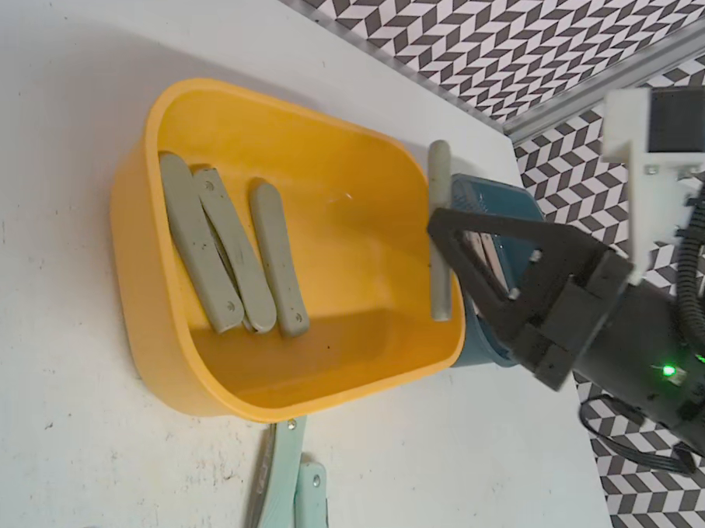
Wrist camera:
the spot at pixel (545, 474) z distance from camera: 60.7 cm
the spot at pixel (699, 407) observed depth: 24.1 cm
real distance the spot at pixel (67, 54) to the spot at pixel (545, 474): 59.7 cm
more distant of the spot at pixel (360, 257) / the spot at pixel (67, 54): The spot at pixel (360, 257)
